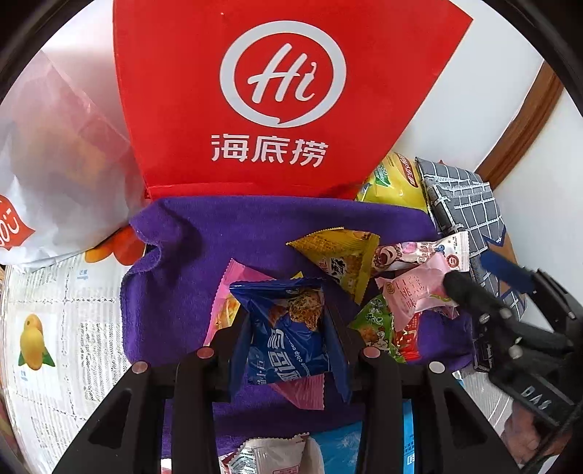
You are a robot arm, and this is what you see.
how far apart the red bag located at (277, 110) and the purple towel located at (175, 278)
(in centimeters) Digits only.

15.9

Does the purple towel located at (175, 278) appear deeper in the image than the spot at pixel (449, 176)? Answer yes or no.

no

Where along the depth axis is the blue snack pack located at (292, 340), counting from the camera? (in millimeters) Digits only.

106

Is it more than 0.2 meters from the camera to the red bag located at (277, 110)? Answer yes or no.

no

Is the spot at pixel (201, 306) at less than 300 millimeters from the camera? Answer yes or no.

yes

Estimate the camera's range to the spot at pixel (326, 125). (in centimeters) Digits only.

15.1

